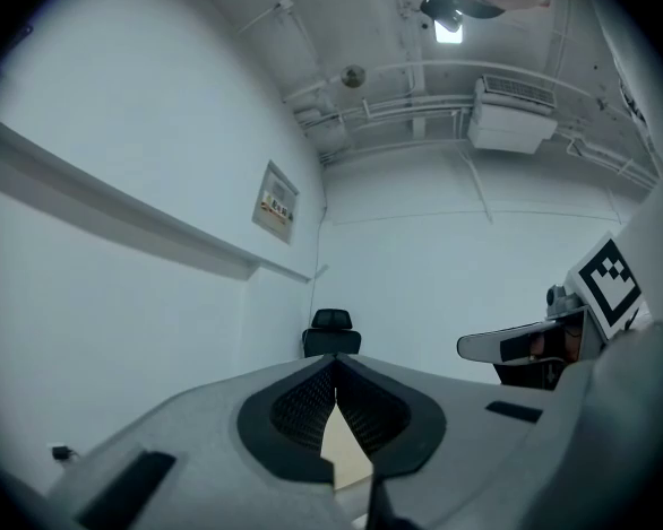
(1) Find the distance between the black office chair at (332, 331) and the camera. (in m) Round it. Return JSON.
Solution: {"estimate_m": 1.5}
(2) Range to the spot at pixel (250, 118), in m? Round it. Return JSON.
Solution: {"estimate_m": 1.0}
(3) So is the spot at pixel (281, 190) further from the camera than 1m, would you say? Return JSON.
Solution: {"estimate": true}
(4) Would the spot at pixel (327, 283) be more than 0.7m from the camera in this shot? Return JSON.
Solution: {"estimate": true}
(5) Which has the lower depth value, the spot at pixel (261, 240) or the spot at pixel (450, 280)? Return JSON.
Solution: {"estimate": "spot at pixel (261, 240)"}
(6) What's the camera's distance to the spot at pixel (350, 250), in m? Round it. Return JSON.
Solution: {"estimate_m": 1.8}
